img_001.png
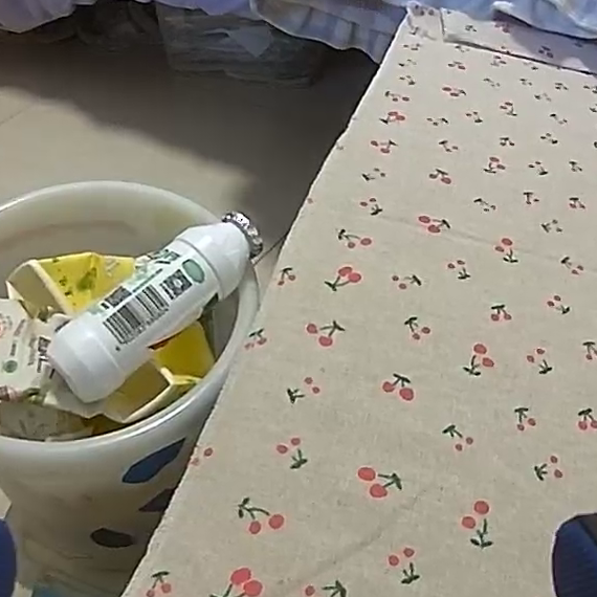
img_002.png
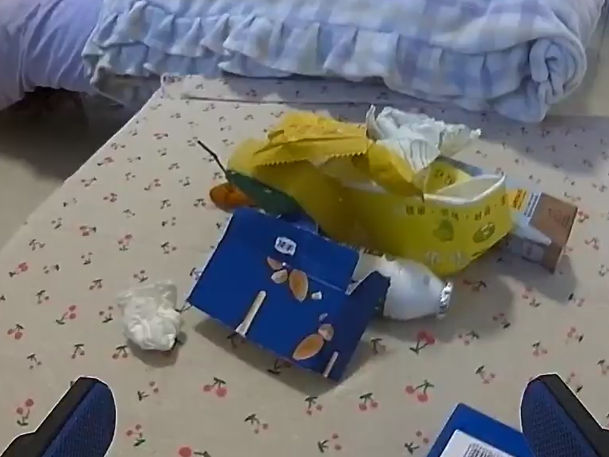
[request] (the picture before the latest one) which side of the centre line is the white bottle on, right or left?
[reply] Left
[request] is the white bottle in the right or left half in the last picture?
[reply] Right
